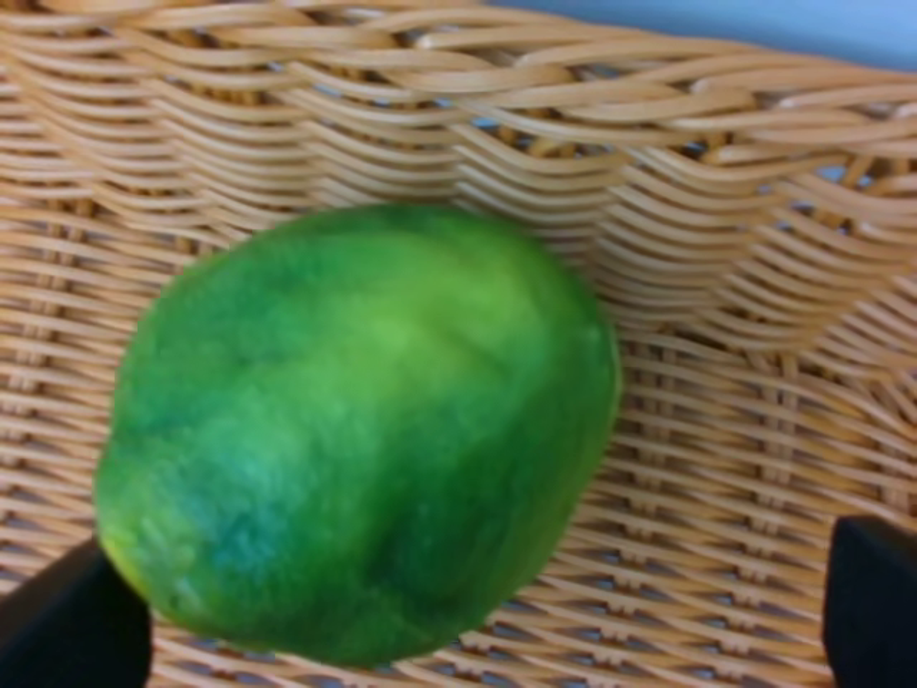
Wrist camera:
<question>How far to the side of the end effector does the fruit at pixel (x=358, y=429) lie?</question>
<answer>Approximately 0.6 in left.</answer>
